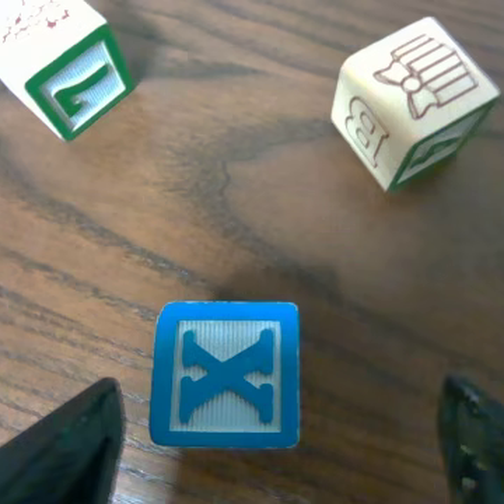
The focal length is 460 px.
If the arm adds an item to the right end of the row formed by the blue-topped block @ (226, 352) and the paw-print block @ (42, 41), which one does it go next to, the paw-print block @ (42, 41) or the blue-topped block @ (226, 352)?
the blue-topped block
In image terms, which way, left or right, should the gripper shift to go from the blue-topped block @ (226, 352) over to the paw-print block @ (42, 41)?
left
